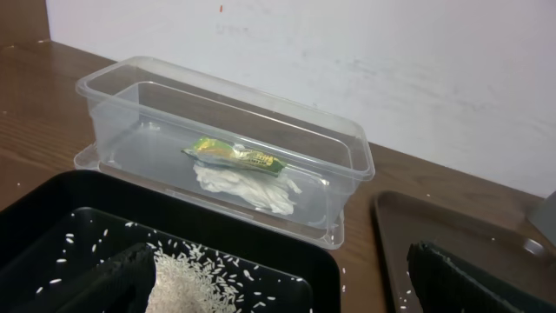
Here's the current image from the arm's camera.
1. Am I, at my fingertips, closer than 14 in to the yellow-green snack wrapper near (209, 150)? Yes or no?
Yes.
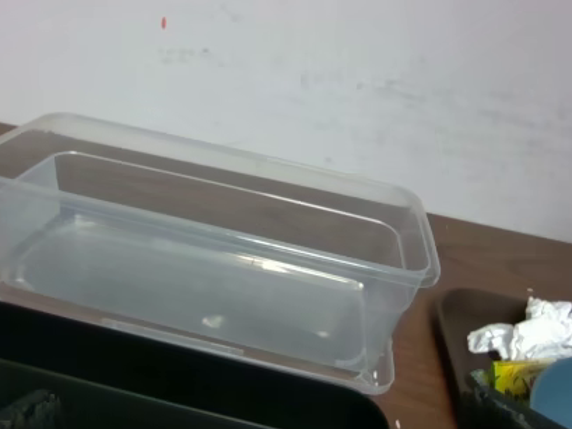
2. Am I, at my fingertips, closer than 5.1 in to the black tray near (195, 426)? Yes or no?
No.
